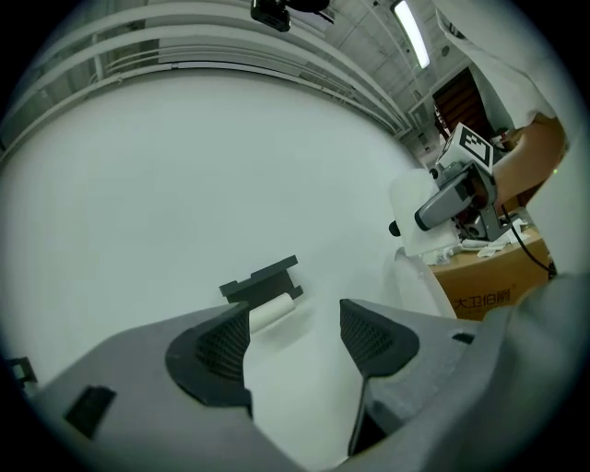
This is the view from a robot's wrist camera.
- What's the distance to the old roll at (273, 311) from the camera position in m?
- 0.224 m
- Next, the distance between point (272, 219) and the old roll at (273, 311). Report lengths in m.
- 0.263 m
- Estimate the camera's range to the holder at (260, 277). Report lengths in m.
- 0.252 m
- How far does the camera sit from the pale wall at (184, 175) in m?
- 0.333 m
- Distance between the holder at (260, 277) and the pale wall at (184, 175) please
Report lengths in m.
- 0.383 m
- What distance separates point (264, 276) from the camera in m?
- 0.256 m
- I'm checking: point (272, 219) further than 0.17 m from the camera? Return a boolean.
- true
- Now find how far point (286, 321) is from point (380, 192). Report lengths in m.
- 0.915 m
